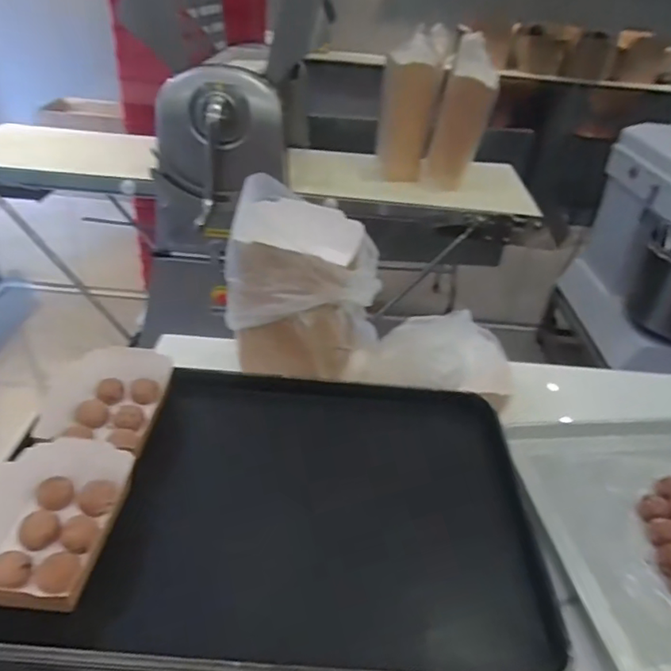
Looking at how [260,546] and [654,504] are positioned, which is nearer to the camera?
[260,546]

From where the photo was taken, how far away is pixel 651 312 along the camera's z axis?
6.564ft

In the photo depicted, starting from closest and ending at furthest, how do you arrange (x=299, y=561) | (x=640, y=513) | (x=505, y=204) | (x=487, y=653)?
1. (x=487, y=653)
2. (x=299, y=561)
3. (x=640, y=513)
4. (x=505, y=204)

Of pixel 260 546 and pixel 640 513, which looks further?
pixel 640 513

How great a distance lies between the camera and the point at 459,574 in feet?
1.762

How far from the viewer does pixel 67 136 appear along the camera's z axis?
170.6 centimetres

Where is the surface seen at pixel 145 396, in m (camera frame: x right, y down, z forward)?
(-0.258, 0.083, 0.756)

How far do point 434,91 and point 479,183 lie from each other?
33.4 cm

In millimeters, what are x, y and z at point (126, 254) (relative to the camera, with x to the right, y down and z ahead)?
(-937, -361, 2497)

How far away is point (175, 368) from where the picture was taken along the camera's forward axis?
2.524 feet

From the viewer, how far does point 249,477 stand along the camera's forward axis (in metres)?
0.606

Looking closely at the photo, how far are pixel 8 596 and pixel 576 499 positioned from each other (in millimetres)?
672

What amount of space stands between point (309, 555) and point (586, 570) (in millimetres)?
354

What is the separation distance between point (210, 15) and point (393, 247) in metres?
1.046

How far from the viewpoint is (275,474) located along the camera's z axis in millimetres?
605

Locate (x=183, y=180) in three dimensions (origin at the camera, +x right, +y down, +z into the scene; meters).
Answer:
(-0.439, -0.448, 1.609)

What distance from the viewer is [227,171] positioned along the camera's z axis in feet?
5.206

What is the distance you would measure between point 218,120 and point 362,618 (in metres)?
1.352

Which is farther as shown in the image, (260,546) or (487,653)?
(260,546)

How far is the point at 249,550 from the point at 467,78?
61.09 inches

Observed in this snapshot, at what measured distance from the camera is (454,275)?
9.238ft

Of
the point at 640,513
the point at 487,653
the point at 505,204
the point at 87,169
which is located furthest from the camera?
the point at 505,204

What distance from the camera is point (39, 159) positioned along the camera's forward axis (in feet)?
5.633
